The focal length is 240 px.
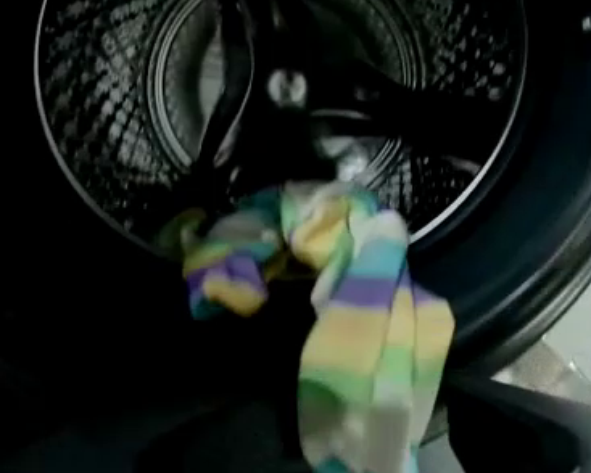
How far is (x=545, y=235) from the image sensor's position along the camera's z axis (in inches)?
3.72

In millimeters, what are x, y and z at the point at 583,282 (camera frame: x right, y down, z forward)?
(208, 29, 96)

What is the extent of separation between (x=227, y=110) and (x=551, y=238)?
495mm

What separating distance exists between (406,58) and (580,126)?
426 millimetres

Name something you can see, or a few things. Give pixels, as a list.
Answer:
- pastel striped cloth (356, 340)

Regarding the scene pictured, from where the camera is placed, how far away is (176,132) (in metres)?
0.440

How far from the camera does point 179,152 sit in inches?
17.86

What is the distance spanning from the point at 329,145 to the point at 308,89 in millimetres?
120

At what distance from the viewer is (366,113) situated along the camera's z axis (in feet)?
1.528

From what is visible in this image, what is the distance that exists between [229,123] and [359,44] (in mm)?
286

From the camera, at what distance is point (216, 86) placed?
0.414 m

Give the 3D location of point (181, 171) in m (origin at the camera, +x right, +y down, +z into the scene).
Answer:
(-0.217, -0.122, 0.462)

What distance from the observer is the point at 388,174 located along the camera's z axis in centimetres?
51.0

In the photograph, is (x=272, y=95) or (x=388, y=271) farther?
(x=272, y=95)

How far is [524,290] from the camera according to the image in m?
0.101

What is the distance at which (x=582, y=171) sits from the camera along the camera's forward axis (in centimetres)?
7.6
